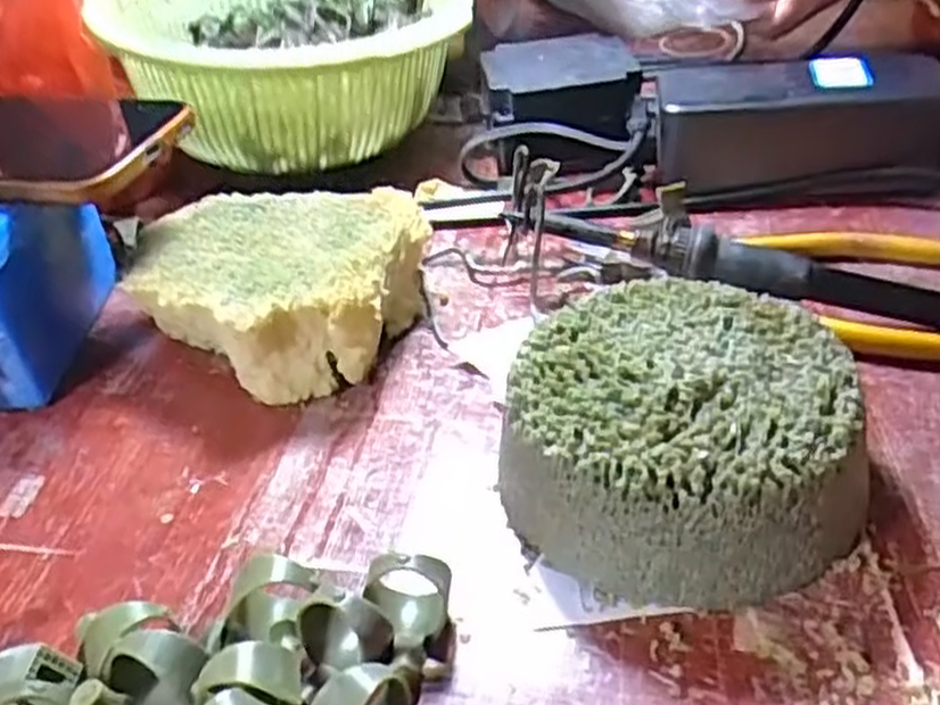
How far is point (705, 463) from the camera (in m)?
0.249
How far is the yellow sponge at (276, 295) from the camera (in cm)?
36.4
